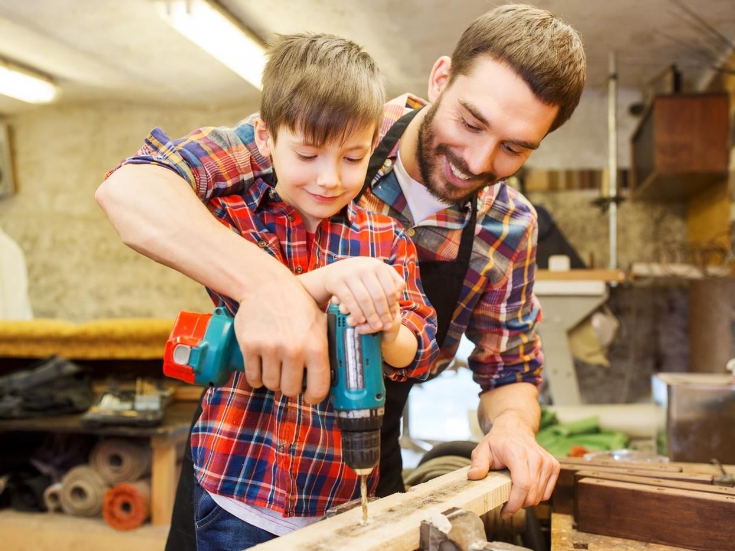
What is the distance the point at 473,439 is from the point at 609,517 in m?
2.41

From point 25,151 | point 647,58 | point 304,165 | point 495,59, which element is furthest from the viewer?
point 25,151

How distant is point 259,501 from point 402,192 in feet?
2.32

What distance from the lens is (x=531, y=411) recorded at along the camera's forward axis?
145 cm

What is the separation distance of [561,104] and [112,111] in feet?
22.1

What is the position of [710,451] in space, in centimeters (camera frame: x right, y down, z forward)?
(130, 67, 258)

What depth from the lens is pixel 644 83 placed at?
5850 millimetres

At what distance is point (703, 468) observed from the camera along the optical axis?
71.5 inches

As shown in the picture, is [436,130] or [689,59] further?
[689,59]

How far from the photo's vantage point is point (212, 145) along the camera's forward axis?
1168 mm

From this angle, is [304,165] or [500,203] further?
[500,203]

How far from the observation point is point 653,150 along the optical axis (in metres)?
4.59

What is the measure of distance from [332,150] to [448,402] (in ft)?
18.9

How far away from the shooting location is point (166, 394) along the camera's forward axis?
3.72 meters

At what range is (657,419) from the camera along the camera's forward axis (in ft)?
9.42

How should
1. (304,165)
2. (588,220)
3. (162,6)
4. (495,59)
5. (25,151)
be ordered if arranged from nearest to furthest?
1. (304,165)
2. (495,59)
3. (162,6)
4. (588,220)
5. (25,151)

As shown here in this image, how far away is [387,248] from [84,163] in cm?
695

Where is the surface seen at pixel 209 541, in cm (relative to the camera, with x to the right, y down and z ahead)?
(-27, 46, 117)

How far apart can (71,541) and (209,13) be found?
325cm

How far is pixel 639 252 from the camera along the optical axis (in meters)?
6.05

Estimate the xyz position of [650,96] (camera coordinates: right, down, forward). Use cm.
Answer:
(219, -139, 526)

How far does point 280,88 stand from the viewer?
3.52 ft

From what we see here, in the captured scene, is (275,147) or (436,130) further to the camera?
(436,130)
